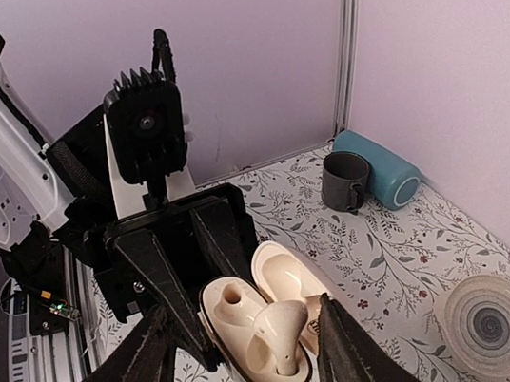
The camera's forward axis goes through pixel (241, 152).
Determine where the earbud lies with respect to the gripper's fingertips, reporting x, y, z in cm with camera axes x forward, y left, z up.
Answer: (-1.1, -1.0, 0.5)
